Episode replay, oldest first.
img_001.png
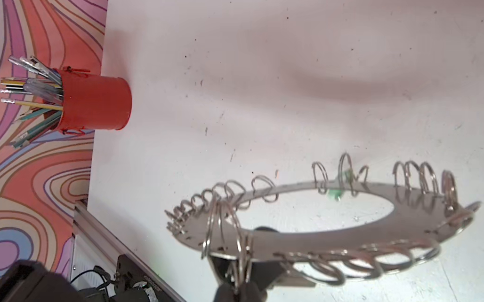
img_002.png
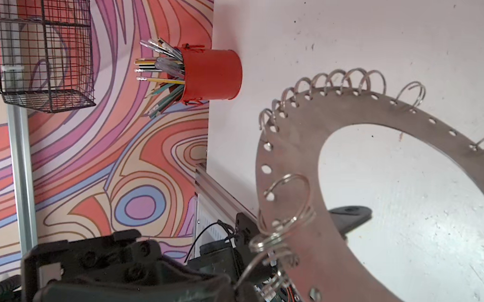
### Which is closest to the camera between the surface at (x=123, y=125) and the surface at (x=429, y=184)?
the surface at (x=429, y=184)

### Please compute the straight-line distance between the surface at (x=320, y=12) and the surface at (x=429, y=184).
0.237m

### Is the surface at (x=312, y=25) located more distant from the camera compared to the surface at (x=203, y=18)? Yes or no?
no

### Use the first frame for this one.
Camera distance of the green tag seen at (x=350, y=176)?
0.303m

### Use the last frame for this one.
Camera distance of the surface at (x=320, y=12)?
0.412m

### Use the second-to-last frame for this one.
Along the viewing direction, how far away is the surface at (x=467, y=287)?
0.258m

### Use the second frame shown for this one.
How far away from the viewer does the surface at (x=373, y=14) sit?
0.348m

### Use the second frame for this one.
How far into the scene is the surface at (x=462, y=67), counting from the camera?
0.285m

